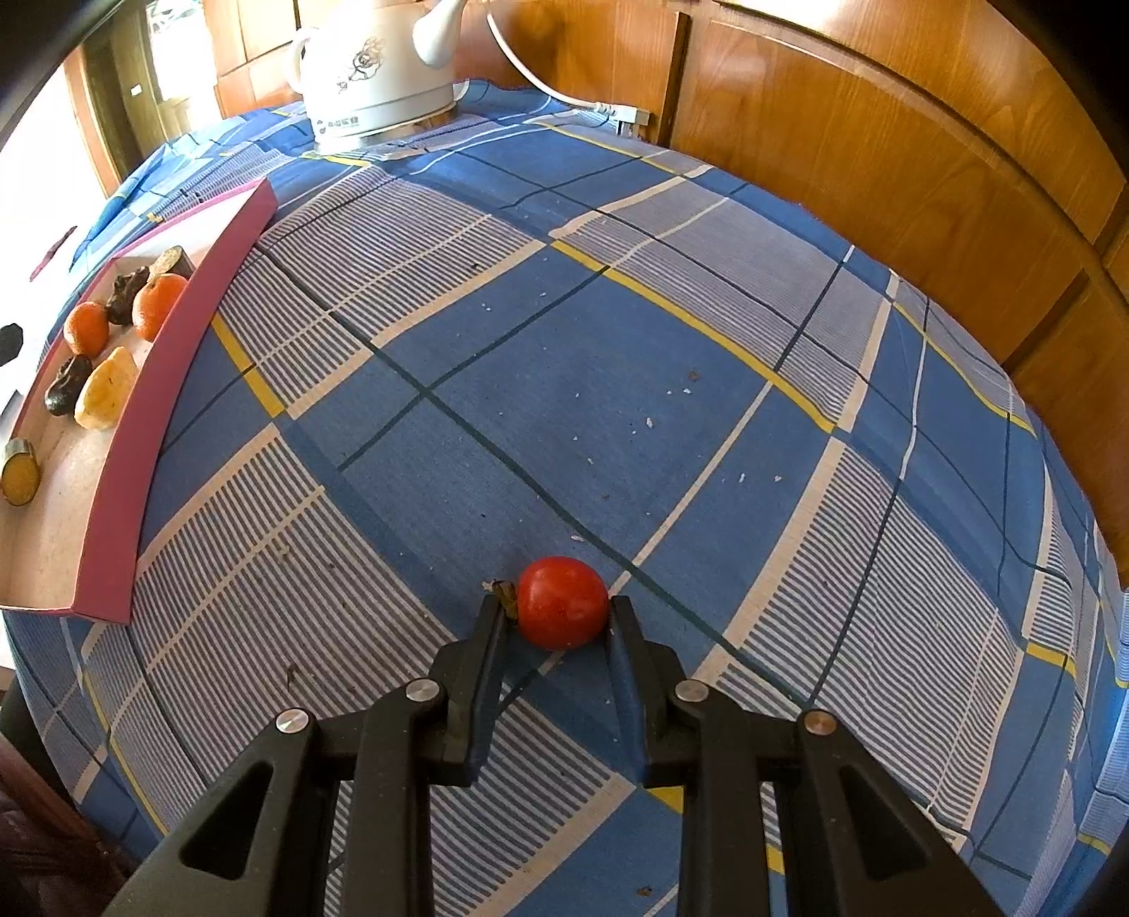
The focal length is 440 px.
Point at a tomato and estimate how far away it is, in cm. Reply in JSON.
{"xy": [563, 602], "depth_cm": 10.9}
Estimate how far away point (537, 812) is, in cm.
9.7
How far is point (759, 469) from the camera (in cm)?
15.1
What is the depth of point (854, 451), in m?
0.157
